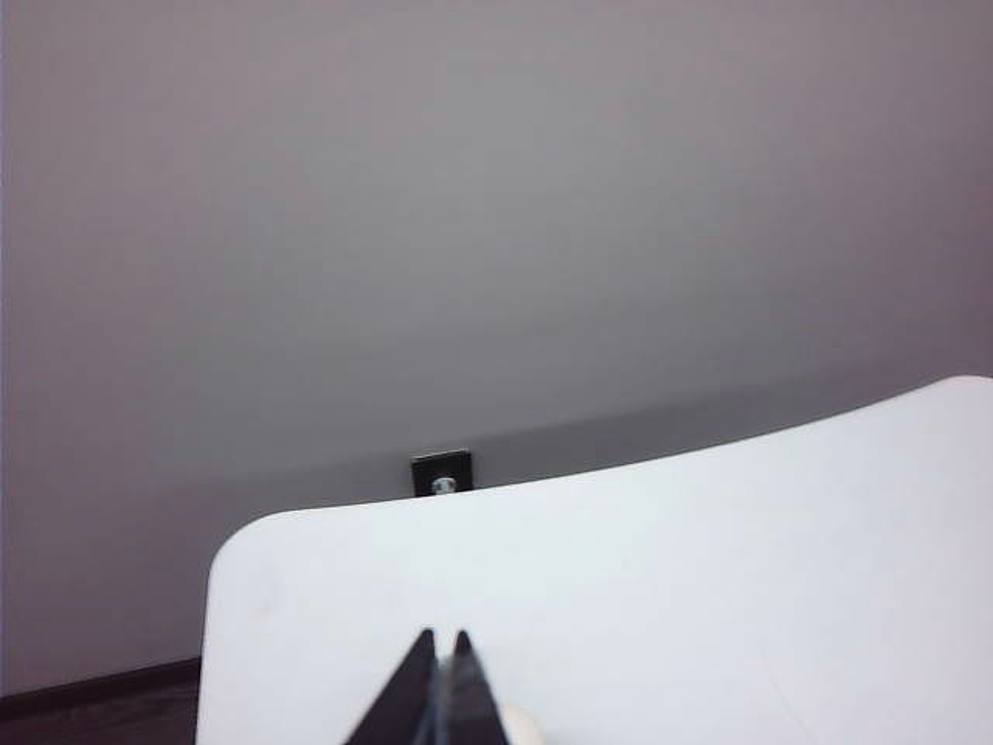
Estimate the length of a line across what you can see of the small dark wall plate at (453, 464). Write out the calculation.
Actual size ~ 8.3 cm
Edges: (413, 476), (470, 469)
Size in the image = sqrt((470 - 413)**2 + (476 - 469)**2) = 57 px
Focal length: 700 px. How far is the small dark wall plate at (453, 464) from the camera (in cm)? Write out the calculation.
Distance = focal length * actual size / size in the image = 700 * 8.3 / 57 = 101.9 cm
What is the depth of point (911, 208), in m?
0.93
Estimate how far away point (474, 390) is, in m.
0.94
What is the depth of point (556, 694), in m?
0.43
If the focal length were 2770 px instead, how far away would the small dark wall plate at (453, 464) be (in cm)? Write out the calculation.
Distance = focal length * actual size / size in the image = 2770 * 8.3 / 57 = 403.4 cm
